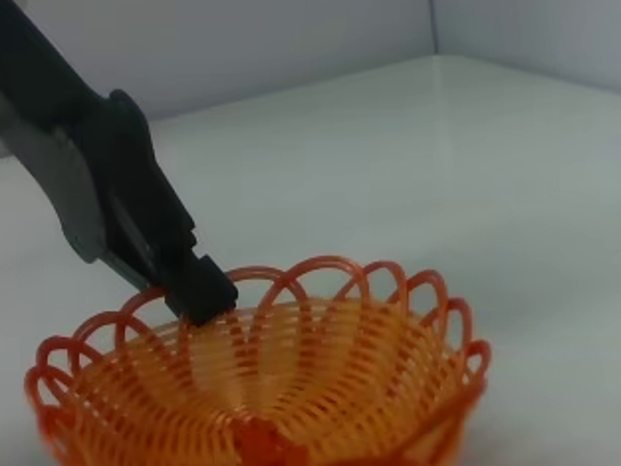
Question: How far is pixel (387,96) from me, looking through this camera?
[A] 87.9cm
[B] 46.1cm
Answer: A

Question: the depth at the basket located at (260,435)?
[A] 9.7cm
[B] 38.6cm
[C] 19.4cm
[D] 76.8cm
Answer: B

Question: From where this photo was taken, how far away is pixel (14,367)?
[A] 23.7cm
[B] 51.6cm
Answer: B

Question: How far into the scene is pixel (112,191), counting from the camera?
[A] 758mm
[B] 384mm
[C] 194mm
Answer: B

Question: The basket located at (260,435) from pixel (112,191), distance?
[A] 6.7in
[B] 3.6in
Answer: B

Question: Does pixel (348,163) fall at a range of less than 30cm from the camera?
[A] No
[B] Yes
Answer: A

